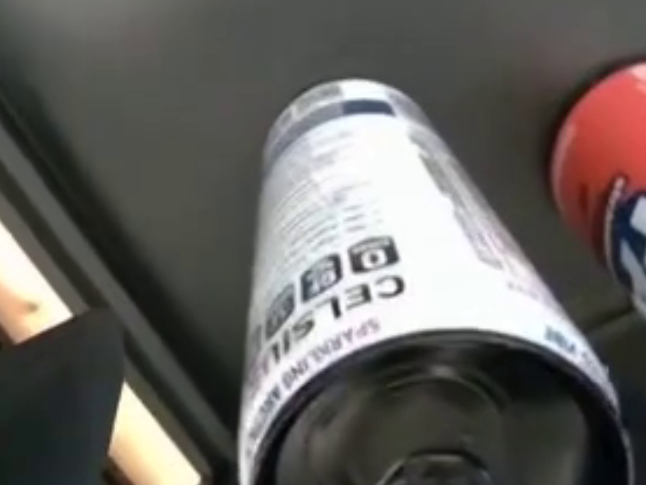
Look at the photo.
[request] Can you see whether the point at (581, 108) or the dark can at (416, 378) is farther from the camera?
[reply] The point at (581, 108).
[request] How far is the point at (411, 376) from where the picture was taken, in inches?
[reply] 3.7 inches.
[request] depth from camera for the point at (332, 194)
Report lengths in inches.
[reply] The depth is 5.3 inches.
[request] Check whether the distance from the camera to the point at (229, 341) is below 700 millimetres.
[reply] Yes.
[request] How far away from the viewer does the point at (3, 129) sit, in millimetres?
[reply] The camera is 224 millimetres from the point at (3, 129).
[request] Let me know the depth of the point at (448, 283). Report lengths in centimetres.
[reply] Looks like 10.0 centimetres.
